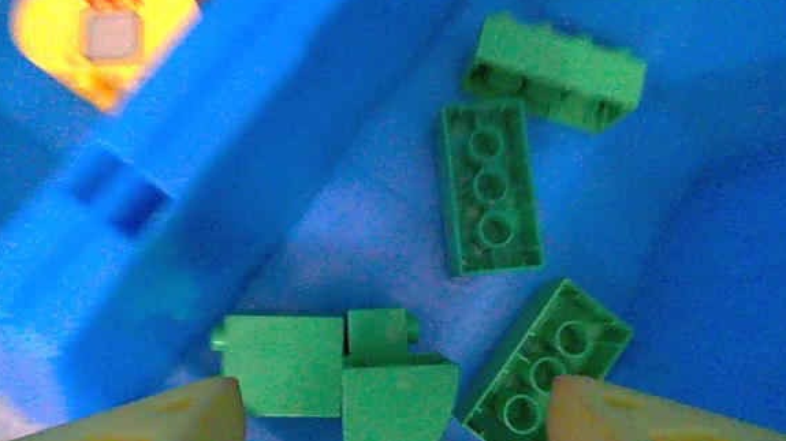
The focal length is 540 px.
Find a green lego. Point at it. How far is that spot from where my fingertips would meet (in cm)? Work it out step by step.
Where the fingertips would meet: at (395, 403), depth ≈ 9.3 cm
Green lego: at (572, 82), depth ≈ 19.8 cm
Forward = object depth − fingertip depth = 19.8 − 9.3 = 10.5 cm
Right of the fingertips ≈ 6.7 cm
Down from the fingertips ≈ -8.0 cm
Distance = √(forward² + right² + down²) = √(10.5² + 6.7² + (-8.0)²) = 14.8 cm
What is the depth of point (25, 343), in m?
0.096
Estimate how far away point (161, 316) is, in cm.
13.5
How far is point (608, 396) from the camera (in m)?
0.080
